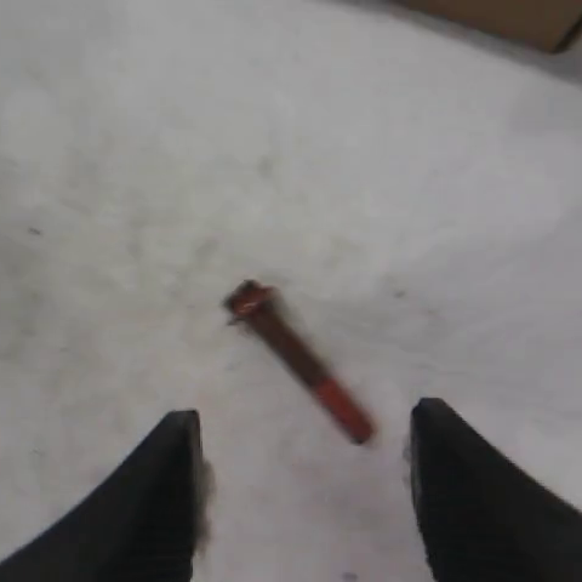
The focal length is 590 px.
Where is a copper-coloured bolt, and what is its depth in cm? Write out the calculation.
Pixel: (250, 303)
Edges: (238, 287), (373, 427)
Apparent span = √((373 − 238)² + (427 − 287)²) = 194 px
Actual span ≈ 6.7 cm
Distance from the camera = focal length × actual span ÷ apparent span = 590 × 6.7 ÷ 194 = 20.4 cm
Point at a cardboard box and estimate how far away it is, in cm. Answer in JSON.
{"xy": [547, 24], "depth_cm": 19.6}
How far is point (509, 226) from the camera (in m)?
0.207
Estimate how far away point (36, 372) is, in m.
0.209
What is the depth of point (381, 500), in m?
0.205
